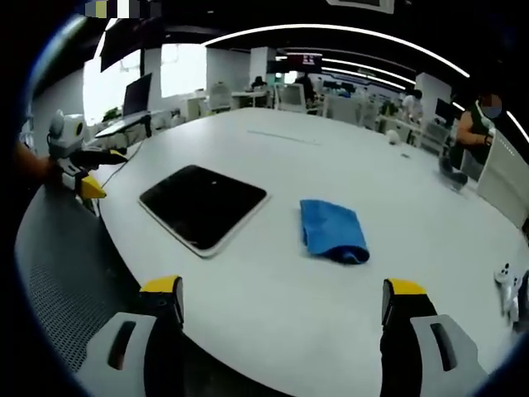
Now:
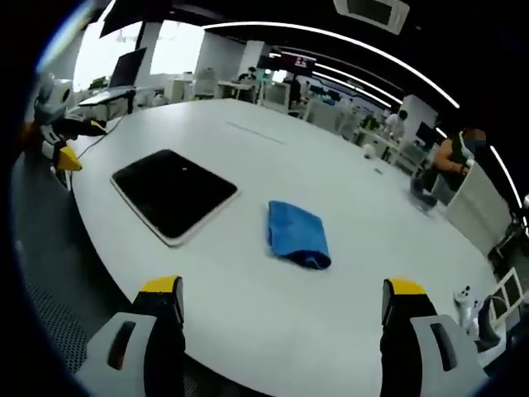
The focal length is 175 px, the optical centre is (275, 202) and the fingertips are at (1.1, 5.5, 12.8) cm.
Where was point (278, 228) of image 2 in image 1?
[313, 227]
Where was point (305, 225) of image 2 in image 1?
[339, 220]
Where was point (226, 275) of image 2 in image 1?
[262, 279]
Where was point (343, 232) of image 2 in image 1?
[378, 223]
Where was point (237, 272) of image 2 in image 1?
[273, 276]
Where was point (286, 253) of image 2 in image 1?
[322, 251]
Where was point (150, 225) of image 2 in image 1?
[182, 240]
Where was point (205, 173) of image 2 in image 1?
[233, 182]
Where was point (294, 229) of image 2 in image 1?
[329, 226]
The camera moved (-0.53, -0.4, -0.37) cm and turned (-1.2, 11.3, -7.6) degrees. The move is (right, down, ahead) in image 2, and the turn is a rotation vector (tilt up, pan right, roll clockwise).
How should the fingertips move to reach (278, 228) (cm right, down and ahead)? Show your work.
Same point in image 1: (313, 227)
Lens distortion: small
With the camera's turn undone = (313, 227) rotated by (1.2, -11.3, 7.6) degrees = (275, 225)
Shift in x = 275 - 278 = -3 px, too small to triangulate
Estimated depth ~ 24.2 cm
Right of the camera = (x - centre x) * depth / focal length = (278 - 275) * 24.2 / 175 = 0.4 cm
Down from the camera = (y - centre y) * depth / focal length = (228 - 202) * 24.2 / 175 = 3.6 cm
Offset = (right, down, depth) - fingertips = (0.4, 3.6, 24.2) - (1.1, 5.5, 12.8) = (-0.7, -1.9, 11.4) cm
Is that point where the fingertips would close? no
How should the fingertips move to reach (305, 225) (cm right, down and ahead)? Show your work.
Same point in image 1: (339, 220)
Lens distortion: small
With the camera's turn undone = (339, 220) rotated by (1.2, -11.3, 7.6) degrees = (300, 221)
Shift in x = 300 - 305 = -5 px, too small to triangulate
Estimated depth ~ 25.8 cm
Right of the camera = (x - centre x) * depth / focal length = (305 - 275) * 25.8 / 175 = 4.4 cm
Down from the camera = (y - centre y) * depth / focal length = (225 - 202) * 25.8 / 175 = 3.4 cm
Offset = (right, down, depth) - fingertips = (4.4, 3.4, 25.8) - (1.1, 5.5, 12.8) = (3.3, -2.1, 13.0) cm
Is that point where the fingertips would close? no
